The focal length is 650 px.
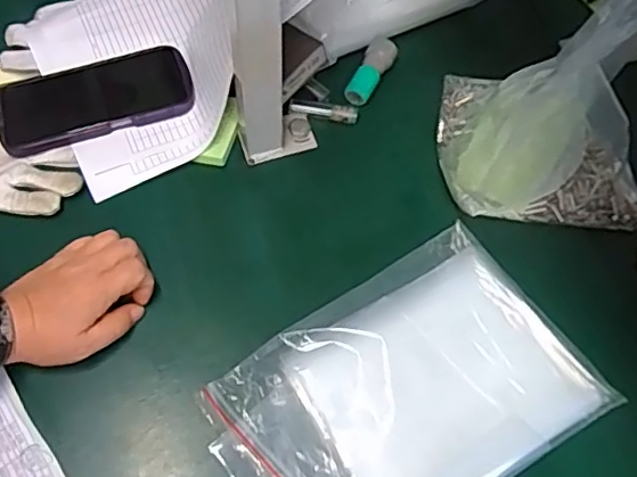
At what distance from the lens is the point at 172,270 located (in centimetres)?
48.5

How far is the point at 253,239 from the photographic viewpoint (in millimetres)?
502

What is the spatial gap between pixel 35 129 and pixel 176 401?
0.269m

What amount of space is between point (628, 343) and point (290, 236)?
1.367ft

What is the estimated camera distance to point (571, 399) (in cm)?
45.0

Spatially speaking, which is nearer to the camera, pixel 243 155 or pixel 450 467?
pixel 450 467

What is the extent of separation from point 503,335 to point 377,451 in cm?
11.7

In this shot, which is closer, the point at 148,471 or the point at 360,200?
the point at 148,471

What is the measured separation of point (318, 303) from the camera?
1.557ft

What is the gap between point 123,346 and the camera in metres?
0.452

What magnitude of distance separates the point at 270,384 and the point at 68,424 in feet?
0.464

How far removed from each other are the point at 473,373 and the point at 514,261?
1.055 ft

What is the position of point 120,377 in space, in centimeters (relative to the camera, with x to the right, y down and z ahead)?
(-14.0, 9.8, 44.0)

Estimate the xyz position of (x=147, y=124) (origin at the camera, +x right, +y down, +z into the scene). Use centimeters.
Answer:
(-14.9, -9.9, 54.4)

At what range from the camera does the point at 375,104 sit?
22.54 inches

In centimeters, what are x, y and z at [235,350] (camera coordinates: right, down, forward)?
(-6.0, 7.9, 45.2)

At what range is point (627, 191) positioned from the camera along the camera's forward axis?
523mm

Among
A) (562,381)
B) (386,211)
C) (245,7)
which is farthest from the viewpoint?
(386,211)

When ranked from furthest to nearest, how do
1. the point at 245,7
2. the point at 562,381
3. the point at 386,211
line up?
the point at 386,211, the point at 562,381, the point at 245,7

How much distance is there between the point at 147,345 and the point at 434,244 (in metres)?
0.225

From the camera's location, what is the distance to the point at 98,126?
0.534m

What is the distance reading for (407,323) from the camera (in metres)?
0.464

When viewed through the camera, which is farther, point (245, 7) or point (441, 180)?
point (441, 180)
